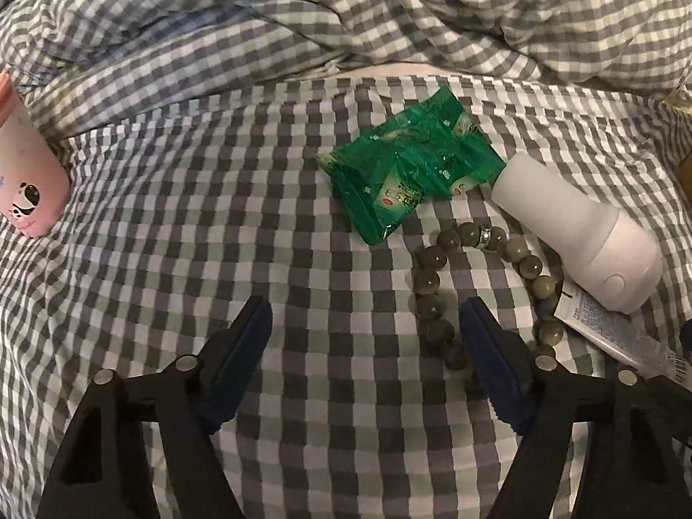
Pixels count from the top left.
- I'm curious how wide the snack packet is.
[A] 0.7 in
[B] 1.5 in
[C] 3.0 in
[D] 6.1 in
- C
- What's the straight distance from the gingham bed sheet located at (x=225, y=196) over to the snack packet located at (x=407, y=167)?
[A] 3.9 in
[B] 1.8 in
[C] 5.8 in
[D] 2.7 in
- A
